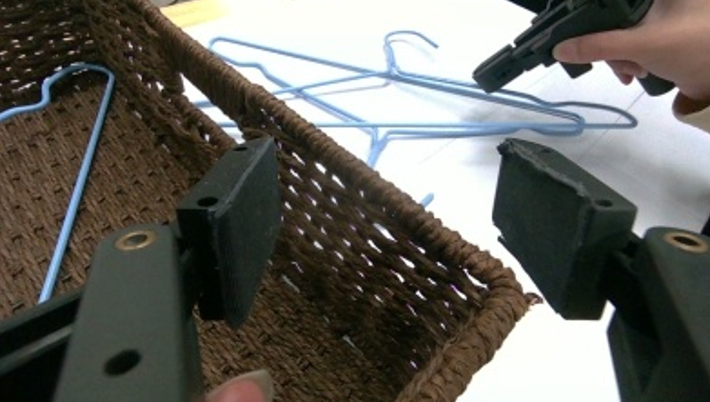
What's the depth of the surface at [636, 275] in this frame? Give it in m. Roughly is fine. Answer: 0.07 m
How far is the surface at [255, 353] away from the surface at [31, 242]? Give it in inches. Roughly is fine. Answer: 6 in
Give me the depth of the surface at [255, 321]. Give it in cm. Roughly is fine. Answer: 22 cm
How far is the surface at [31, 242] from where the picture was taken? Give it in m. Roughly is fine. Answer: 0.24 m
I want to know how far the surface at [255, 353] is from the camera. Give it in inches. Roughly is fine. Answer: 8 in
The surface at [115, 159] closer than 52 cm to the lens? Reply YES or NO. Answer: YES
